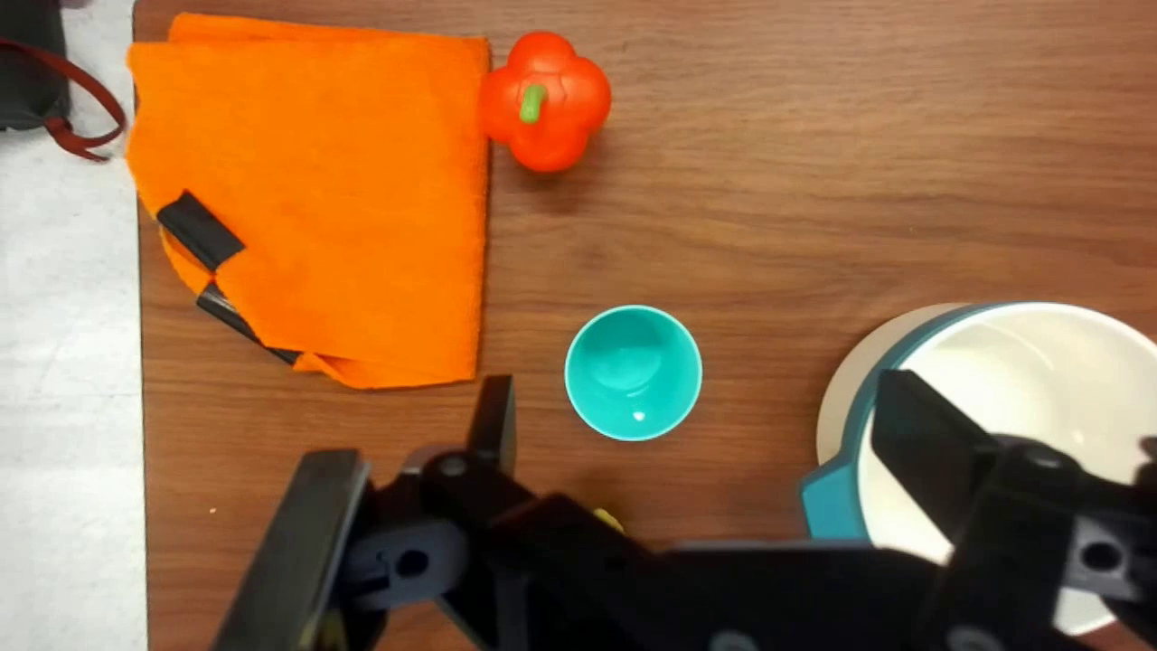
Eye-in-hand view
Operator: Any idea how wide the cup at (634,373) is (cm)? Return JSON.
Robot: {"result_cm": 6.1}
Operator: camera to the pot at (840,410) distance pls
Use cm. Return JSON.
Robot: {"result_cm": 28.1}
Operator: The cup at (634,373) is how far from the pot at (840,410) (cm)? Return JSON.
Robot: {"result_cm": 9.1}
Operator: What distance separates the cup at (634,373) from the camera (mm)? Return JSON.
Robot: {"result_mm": 313}
